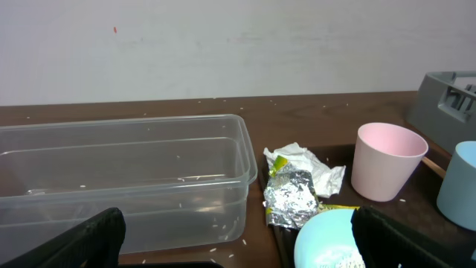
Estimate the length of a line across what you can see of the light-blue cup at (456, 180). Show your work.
Actual size ≈ 9.0 cm
Opposite edges: (456, 146), (456, 223)
Size in pixels = 223 - 146 = 77 px
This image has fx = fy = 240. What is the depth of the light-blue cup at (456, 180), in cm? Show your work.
Depth = focal length * actual size / size in pixels = 240 * 9.0 / 77 = 28.1 cm
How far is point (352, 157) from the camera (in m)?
0.396
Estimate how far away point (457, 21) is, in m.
0.569
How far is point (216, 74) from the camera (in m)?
0.583
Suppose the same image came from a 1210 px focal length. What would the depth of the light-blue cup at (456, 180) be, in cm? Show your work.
Depth = focal length * actual size / size in pixels = 1210 * 9.0 / 77 = 141.4 cm
